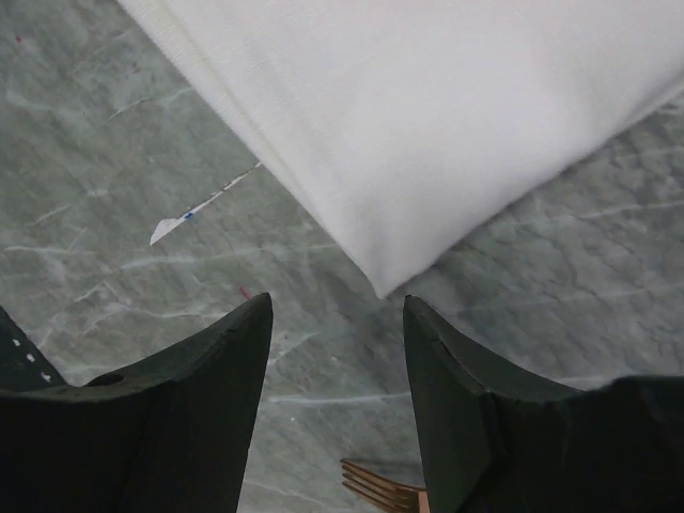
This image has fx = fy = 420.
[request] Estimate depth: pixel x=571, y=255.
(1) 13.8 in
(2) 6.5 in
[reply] (2) 6.5 in
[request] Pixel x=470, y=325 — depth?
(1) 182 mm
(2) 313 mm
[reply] (1) 182 mm
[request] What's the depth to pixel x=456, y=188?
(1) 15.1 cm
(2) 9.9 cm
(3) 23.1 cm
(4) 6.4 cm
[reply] (1) 15.1 cm
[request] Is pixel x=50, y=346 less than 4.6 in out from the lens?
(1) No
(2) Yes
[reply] (1) No
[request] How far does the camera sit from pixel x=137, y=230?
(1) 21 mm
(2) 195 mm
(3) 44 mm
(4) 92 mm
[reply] (2) 195 mm
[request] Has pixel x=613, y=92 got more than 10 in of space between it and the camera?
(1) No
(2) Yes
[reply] (1) No
